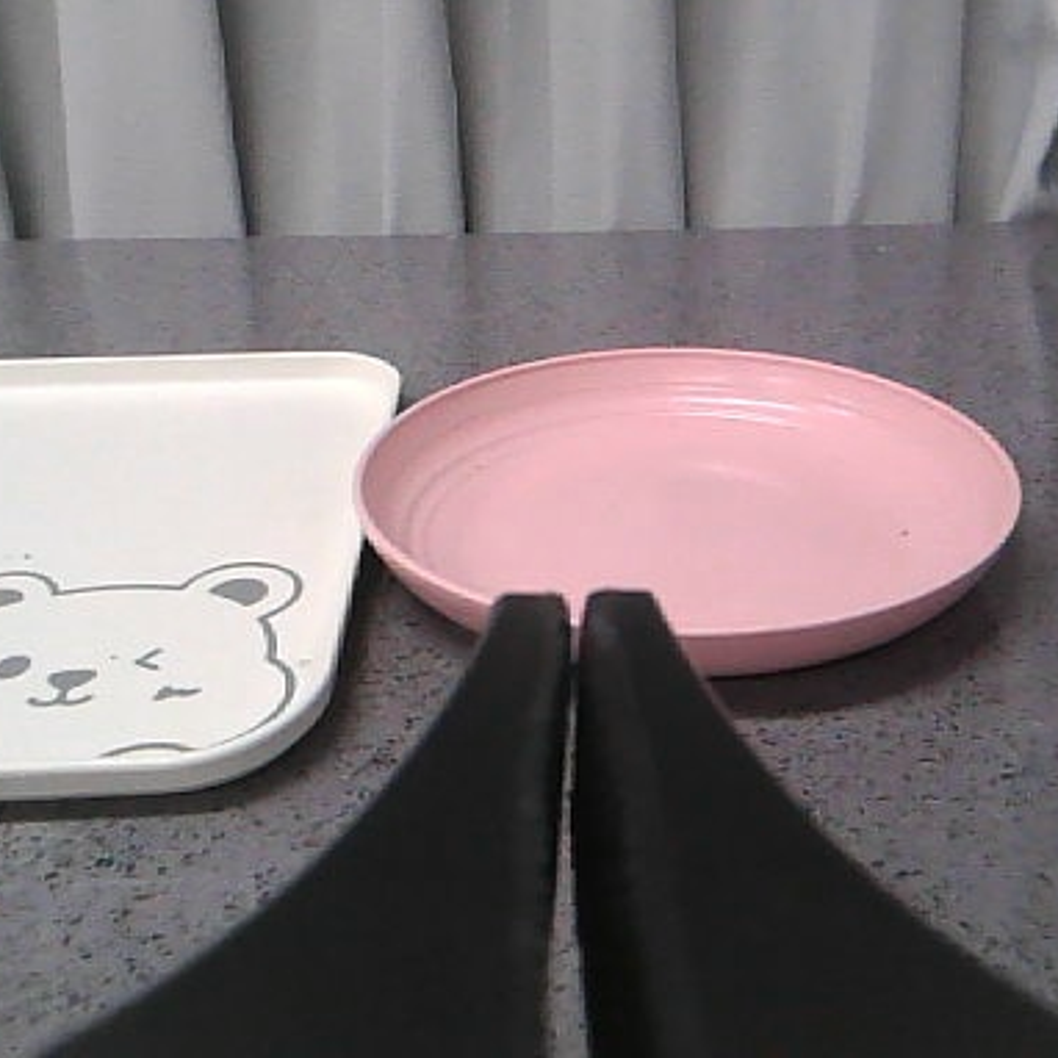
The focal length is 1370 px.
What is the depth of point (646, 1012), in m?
0.062
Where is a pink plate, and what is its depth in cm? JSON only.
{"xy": [804, 505], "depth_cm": 44.0}
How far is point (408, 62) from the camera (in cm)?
76.5
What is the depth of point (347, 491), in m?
0.457
